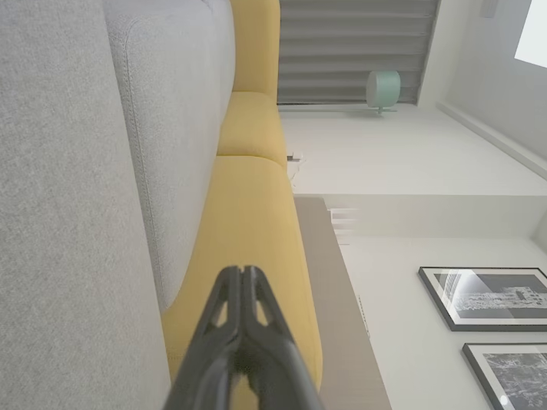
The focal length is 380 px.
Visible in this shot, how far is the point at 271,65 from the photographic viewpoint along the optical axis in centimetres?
280.9

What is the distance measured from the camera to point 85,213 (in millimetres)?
262

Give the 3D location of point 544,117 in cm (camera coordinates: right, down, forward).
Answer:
(179.1, -57.3, 267.9)

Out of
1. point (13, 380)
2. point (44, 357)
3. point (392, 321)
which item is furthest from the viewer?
point (392, 321)

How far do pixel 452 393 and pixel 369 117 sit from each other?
261.2 cm

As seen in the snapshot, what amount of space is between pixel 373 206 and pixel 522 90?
165.6 centimetres

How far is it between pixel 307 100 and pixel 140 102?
3506 mm

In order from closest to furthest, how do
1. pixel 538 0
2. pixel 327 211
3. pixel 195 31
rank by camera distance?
pixel 195 31 → pixel 327 211 → pixel 538 0

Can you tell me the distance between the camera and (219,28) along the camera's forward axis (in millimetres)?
1619

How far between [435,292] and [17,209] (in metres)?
1.916

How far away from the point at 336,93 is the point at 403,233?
205.7 centimetres

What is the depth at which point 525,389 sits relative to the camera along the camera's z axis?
1353 millimetres

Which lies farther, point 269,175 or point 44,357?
point 269,175

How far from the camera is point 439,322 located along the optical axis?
1.672 meters

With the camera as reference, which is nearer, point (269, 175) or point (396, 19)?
point (269, 175)

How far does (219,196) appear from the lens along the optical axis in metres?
1.338

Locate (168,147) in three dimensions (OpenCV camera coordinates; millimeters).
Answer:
(-180, -99, 642)

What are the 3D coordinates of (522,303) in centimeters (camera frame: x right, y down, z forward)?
(115.0, 45.8, 177.7)

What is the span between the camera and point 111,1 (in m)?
0.559

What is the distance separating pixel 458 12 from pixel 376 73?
0.976 metres

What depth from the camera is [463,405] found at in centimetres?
130.8

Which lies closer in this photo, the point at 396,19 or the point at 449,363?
the point at 449,363

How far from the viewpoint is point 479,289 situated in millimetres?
1848
